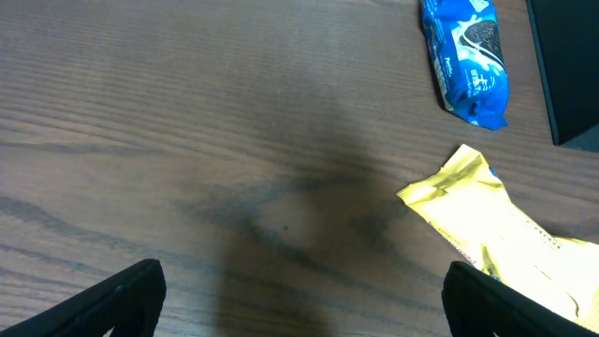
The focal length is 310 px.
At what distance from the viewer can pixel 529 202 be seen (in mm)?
214

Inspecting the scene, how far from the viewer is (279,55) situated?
257 millimetres

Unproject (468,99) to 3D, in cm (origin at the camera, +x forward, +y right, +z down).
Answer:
(21.1, 11.7, -4.8)

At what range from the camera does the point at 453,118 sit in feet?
0.784

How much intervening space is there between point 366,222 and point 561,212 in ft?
0.457

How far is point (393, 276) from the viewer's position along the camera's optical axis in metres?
0.191

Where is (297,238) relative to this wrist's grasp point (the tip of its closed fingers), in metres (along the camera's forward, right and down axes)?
(0.103, -0.002, 0.011)

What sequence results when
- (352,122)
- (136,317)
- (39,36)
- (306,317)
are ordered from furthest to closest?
(39,36)
(352,122)
(306,317)
(136,317)

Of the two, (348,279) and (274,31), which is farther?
(274,31)

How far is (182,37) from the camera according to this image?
0.856ft

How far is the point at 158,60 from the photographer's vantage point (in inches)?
9.86

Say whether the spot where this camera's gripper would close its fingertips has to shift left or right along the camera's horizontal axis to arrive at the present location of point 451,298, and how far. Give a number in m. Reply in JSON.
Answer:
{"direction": "right", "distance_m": 0.045}

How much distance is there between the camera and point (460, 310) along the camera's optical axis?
84mm

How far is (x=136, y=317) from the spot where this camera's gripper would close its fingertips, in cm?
4.7

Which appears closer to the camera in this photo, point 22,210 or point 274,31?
point 22,210

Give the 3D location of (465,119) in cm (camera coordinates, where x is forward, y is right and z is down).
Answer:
(23.4, 12.7, -3.8)

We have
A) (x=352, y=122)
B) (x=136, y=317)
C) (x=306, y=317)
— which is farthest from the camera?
(x=352, y=122)

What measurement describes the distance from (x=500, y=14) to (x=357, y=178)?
0.745ft

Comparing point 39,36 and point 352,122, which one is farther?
point 39,36

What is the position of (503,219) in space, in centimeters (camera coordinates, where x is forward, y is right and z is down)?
(17.3, 11.5, 2.9)

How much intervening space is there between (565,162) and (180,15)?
1.114ft

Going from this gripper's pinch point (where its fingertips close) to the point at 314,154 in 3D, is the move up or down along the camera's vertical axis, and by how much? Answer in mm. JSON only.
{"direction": "up", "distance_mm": 44}

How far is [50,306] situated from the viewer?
178 mm

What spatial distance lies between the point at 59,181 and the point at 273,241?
15.4cm

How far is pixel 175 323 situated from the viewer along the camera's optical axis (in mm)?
177

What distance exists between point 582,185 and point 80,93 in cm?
38.6

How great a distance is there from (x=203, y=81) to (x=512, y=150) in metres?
0.247
